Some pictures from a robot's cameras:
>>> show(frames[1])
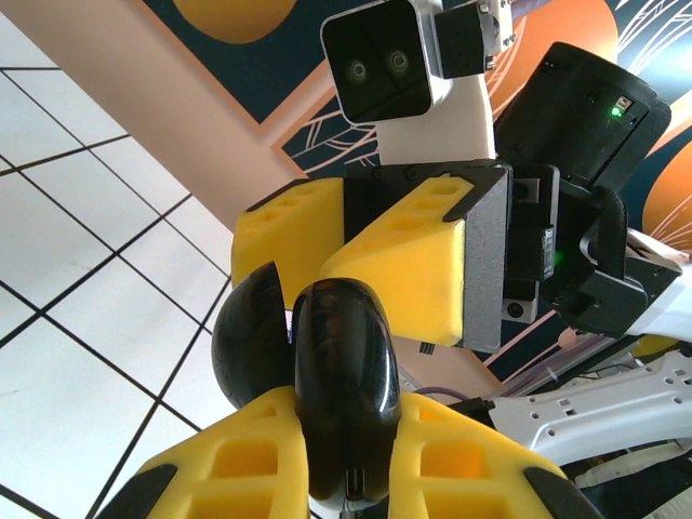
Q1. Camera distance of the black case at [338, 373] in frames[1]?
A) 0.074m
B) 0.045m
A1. A)

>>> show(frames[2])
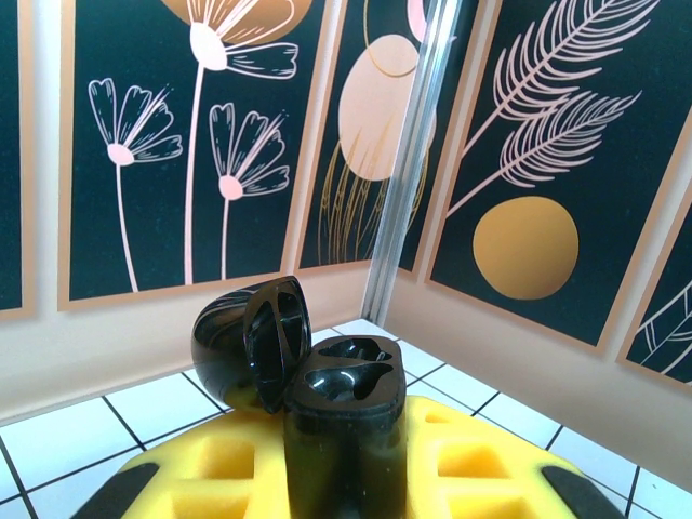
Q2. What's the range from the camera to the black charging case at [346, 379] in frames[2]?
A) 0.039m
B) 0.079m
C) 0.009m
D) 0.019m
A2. B)

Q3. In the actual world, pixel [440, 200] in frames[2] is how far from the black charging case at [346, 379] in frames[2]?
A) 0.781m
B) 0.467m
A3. A)

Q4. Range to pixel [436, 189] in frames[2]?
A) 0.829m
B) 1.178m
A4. A)

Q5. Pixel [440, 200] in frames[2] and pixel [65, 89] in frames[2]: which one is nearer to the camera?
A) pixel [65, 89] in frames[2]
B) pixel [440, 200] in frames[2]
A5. A)

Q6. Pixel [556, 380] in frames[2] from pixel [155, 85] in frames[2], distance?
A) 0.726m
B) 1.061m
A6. A)

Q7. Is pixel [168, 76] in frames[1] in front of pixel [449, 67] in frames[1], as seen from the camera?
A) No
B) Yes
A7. A)

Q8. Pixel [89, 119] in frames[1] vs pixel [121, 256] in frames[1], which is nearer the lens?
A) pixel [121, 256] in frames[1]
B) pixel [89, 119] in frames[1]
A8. A)

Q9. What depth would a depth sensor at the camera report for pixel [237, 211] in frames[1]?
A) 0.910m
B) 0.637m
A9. B)

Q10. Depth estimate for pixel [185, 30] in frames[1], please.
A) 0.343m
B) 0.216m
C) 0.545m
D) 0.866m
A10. C)

